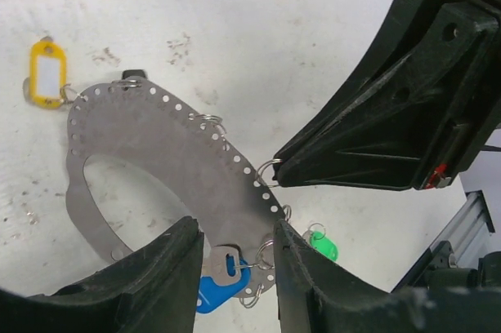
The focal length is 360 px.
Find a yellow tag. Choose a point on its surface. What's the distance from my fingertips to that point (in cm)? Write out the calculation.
Where the fingertips would meet: pixel (235, 224), depth ≈ 14.9 cm
Yellow tag: pixel (48, 58), depth ≈ 24.8 cm
Forward = object depth - fingertip depth = 24.8 - 14.9 = 9.9 cm
Right of the fingertips ≈ -13.5 cm
Down from the fingertips ≈ -10.6 cm
Distance = sqrt(forward^2 + right^2 + down^2) = sqrt(9.9^2 + (-13.5)^2 + (-10.6)^2) = 19.8 cm
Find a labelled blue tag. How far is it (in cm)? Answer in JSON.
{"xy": [214, 295], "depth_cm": 22.9}
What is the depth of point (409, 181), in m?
0.21
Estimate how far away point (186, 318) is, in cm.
11.6
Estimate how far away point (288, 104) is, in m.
0.40
